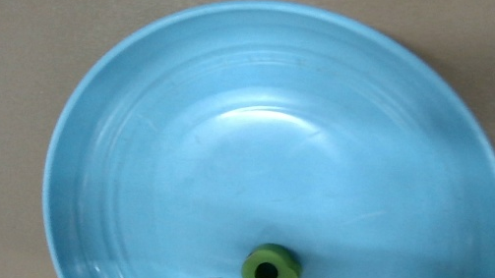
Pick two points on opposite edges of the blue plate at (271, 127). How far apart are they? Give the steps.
Actual size ≈ 19.2 cm
Opposite edges: (49, 248), (493, 151)
Size in pixels = √((493 - 49)² + (248 - 151)²) = 454 px
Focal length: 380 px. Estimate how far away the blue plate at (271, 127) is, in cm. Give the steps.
Depth = focal length × actual size / size in pixels = 380 × 19.2 / 454 = 16.1 cm
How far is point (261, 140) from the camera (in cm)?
16.4
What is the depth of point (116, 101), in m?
0.16
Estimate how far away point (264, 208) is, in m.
0.17
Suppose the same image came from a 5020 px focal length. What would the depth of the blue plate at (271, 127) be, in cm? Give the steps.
Depth = focal length × actual size / size in pixels = 5020 × 19.2 / 454 = 212.3 cm
